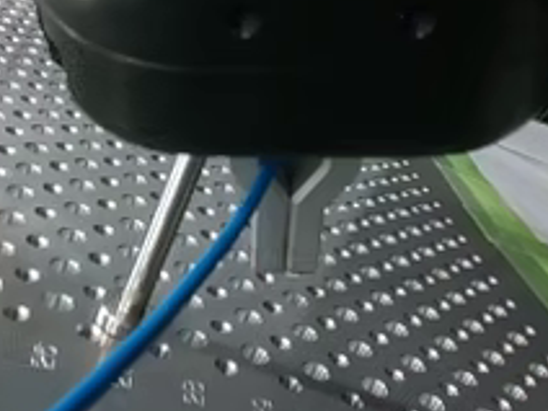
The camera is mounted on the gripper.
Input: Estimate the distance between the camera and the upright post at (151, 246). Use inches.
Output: 8.2 in
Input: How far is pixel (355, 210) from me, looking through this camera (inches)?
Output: 14.9 in
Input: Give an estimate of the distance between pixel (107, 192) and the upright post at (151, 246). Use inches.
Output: 3.4 in
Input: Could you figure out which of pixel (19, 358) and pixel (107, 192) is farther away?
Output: pixel (107, 192)
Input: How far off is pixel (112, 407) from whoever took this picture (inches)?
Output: 7.4 in
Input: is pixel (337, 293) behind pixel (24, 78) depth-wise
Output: no
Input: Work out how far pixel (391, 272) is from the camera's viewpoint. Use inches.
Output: 12.9 in
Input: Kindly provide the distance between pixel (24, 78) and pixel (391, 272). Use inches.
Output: 7.5 in
